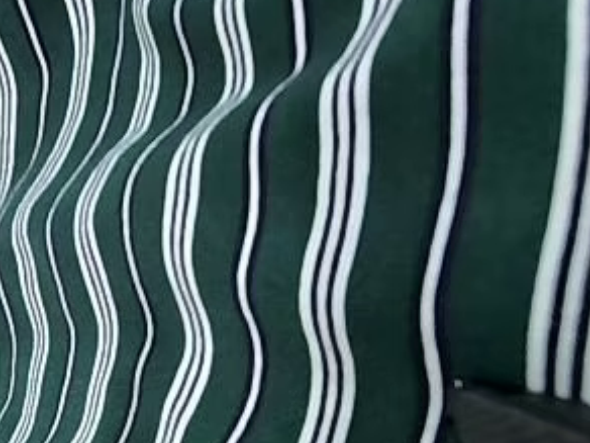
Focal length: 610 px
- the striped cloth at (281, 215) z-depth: 12.5 cm
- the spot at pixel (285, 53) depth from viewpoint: 14.3 cm
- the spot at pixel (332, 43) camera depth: 13.5 cm
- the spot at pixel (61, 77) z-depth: 20.5 cm
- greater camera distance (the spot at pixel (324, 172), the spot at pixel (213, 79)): The spot at pixel (213, 79)
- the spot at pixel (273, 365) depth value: 10.9 cm
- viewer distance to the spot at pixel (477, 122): 10.6 cm
